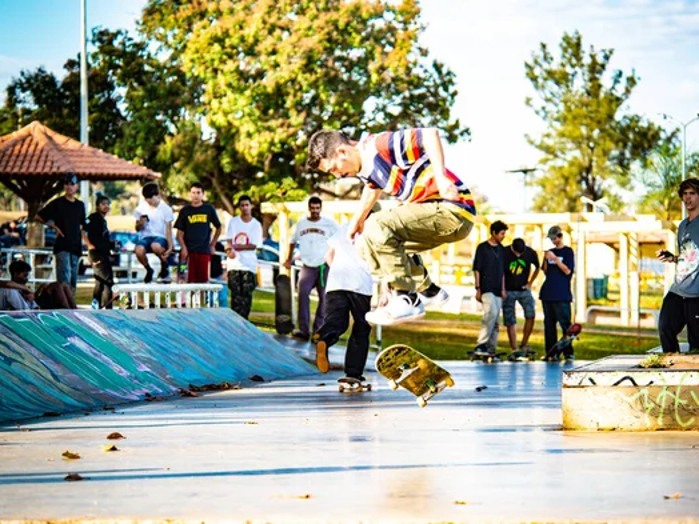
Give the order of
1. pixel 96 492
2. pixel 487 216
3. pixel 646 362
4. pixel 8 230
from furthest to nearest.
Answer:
pixel 8 230, pixel 487 216, pixel 646 362, pixel 96 492

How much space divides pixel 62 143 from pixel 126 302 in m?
14.0

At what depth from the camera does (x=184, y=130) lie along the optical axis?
48.3 m

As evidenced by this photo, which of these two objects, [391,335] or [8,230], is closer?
[391,335]

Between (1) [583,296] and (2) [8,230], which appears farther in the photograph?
(2) [8,230]

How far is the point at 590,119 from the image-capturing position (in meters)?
55.5

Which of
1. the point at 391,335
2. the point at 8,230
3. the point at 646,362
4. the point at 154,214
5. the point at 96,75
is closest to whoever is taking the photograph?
the point at 646,362

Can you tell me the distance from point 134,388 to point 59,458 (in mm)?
4064

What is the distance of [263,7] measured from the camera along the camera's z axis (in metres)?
46.0

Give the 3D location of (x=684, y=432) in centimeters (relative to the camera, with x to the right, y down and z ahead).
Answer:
(207, 105, 755)

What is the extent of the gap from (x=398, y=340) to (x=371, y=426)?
16.0 meters

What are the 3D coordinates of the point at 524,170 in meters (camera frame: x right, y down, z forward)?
(6.42, -3.37, 44.88)

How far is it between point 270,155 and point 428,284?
3939 centimetres

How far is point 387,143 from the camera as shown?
792 centimetres

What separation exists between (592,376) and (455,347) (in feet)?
51.9

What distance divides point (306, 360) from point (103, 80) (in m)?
37.6

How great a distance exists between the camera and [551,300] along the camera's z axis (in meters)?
18.5

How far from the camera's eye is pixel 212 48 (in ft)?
152

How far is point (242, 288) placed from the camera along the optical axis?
17898 mm

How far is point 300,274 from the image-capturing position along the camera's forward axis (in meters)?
17.8

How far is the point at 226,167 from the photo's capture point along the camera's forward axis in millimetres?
48178

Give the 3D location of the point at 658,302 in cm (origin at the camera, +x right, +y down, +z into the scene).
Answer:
(965, 125, 3830)
